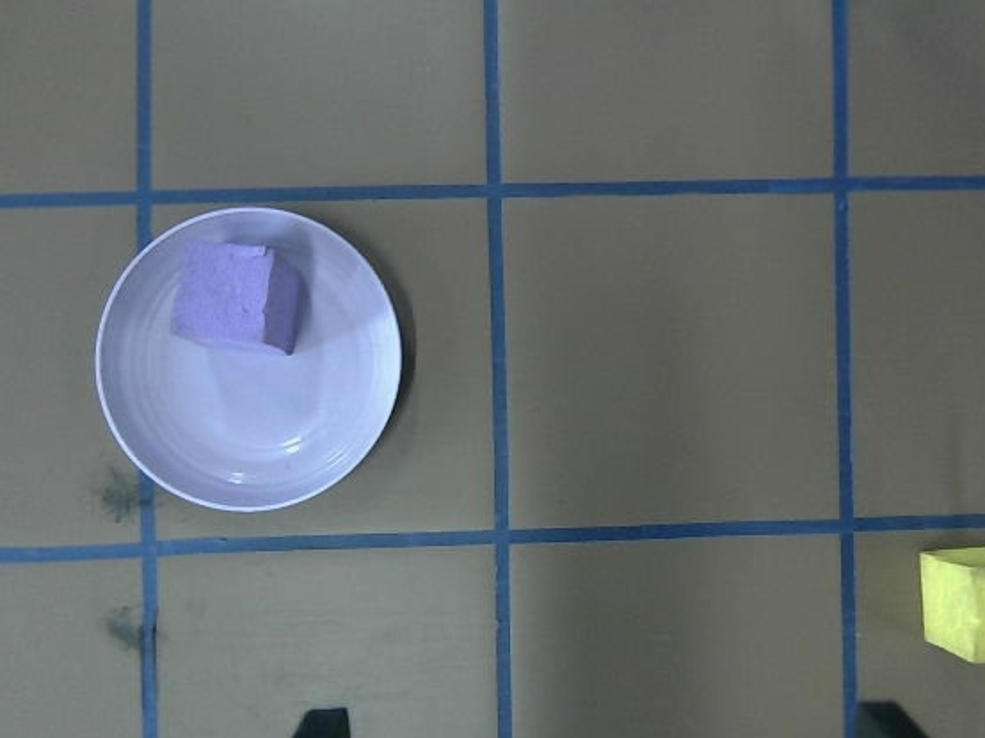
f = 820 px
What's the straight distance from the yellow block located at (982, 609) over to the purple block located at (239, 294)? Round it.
Straight line: 0.50 meters.

